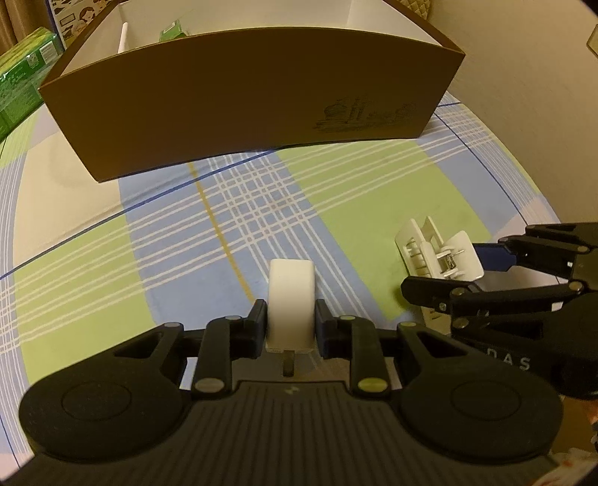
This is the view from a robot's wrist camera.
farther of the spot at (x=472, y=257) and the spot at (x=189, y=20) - the spot at (x=189, y=20)
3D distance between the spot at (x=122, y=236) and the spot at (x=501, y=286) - 314 mm
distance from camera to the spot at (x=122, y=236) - 183 mm
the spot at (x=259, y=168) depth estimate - 218 mm
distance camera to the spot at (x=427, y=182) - 224 mm
